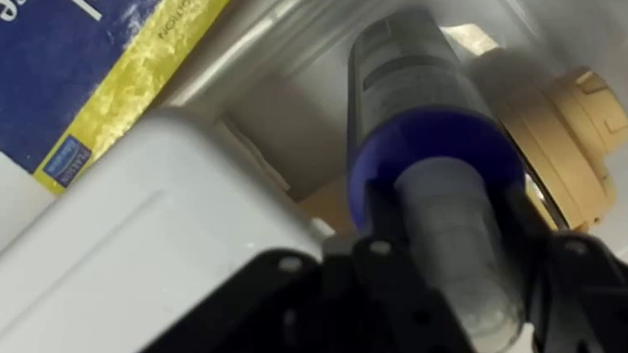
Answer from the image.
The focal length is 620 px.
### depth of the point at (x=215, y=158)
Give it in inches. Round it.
Depth: 8 in.

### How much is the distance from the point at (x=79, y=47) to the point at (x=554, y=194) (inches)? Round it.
Just about 9 in.

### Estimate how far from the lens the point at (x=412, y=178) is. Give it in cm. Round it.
Somewhere near 16 cm.

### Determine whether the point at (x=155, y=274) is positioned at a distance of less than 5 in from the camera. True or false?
false

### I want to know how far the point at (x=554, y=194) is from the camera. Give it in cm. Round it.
Approximately 27 cm.

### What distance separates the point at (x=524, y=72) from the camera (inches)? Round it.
Estimated at 13 in.

